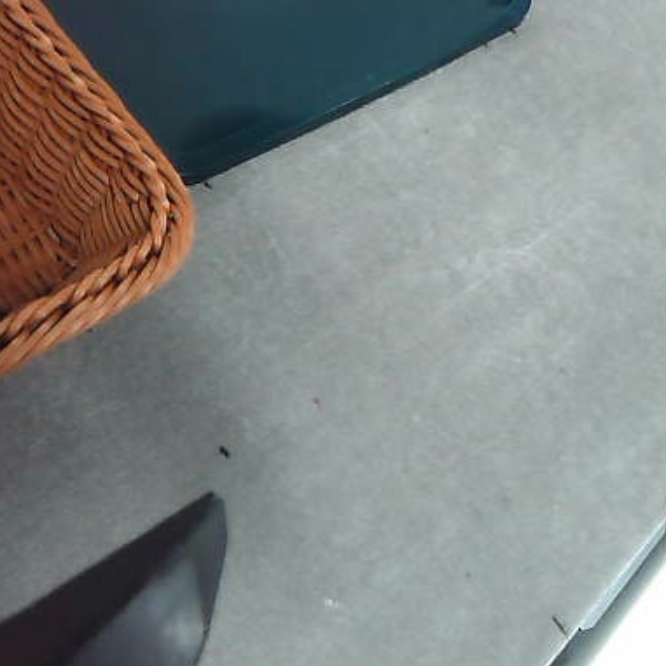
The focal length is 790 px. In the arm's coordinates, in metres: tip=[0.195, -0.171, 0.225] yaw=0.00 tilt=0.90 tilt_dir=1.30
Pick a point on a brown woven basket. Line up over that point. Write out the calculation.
Brown woven basket: at (42, 214)
Spot straight below the gripper: (276, 651)
Error right in the image ~ -0.110 m
Error up in the image ~ 0.153 m
Image right, in the arm's axes = (cos(yaw), sin(yaw)) = (cos(0.00), sin(0.00)) = (1.000, 0.000)
Image up, in the arm's axes = (-sin(yaw), cos(yaw)) = (0.000, 1.000)
Move = error right * image right + error up * image up = -0.110 * (1.000, 0.000) + 0.153 * (0.000, 1.000) = (-0.110, 0.153) m
New position = tip + move = (0.195, -0.171) + (-0.110, 0.153) = (0.085, -0.018) m
Distance to move = sqrt((-0.110)**2 + 0.153**2) = 0.188 m
Lined up before moving (within 0.02 m)? 0.188 >= 0.02, so no
